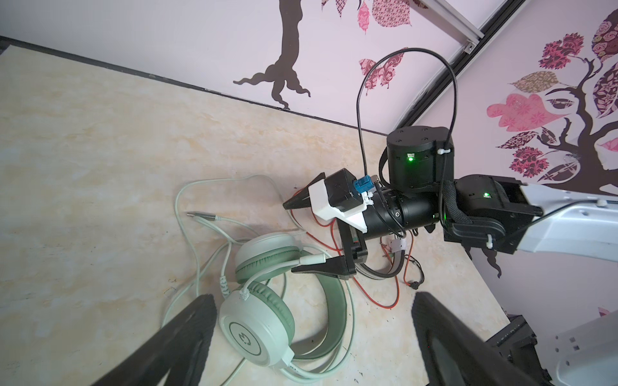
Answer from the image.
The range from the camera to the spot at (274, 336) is 0.25 metres.
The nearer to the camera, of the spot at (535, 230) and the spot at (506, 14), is the spot at (535, 230).
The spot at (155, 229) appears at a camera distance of 0.34 metres.
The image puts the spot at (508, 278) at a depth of 0.67 metres.
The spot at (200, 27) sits 0.52 metres from the camera.
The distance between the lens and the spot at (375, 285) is 0.47 metres.
